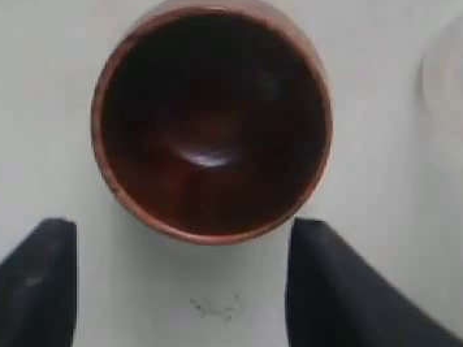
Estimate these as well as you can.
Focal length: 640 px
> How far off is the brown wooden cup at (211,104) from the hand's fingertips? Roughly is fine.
Estimated at 12 centimeters.
